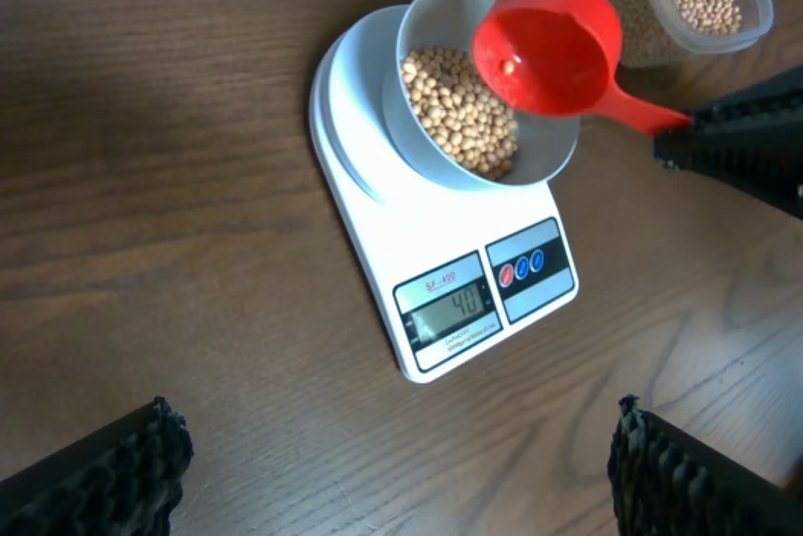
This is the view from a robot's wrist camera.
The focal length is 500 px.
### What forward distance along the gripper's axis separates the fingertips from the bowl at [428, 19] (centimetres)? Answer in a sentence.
The bowl at [428, 19] lies ahead of the gripper tips, along the gripper axis, by 24.8 centimeters.

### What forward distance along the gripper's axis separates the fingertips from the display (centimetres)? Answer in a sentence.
The display lies ahead of the gripper tips, along the gripper axis, by 19.7 centimeters.

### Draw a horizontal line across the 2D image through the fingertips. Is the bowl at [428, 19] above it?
Yes.

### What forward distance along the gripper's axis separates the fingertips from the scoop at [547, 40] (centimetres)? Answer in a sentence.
The scoop at [547, 40] lies ahead of the gripper tips, along the gripper axis, by 16.8 centimeters.

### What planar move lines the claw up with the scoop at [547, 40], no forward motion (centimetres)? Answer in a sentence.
To line the gripper up with the scoop at [547, 40], it should move 6.4 centimeters right and 6.4 centimeters up.

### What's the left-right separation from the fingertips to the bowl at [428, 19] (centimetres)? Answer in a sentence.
I need to move sideways to line up with the bowl at [428, 19], and the move is 1.4 centimeters right.

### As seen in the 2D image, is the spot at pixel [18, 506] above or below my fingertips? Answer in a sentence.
In the 2D image, the spot at pixel [18, 506] is below the fingertips.

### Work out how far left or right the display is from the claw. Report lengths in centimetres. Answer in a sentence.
The lateral offset of the display from the gripper fingertips is 3.5 centimeters right.

